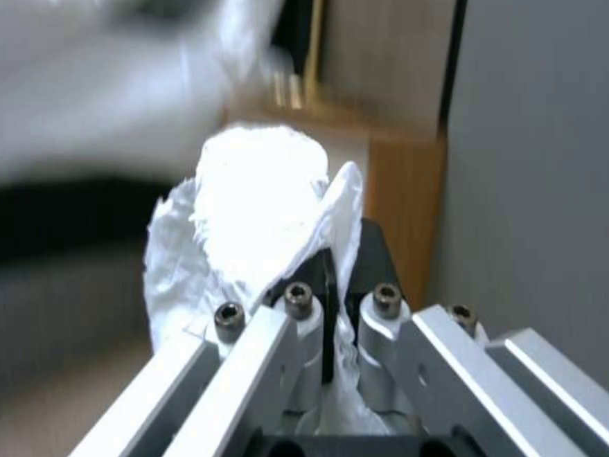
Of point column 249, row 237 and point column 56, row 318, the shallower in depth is point column 249, row 237.
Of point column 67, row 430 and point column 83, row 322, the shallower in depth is point column 67, row 430.
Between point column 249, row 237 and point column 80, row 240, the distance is 65.3 cm.
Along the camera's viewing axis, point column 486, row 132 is 68.6 cm out.
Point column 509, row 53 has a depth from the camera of 64.5 cm.
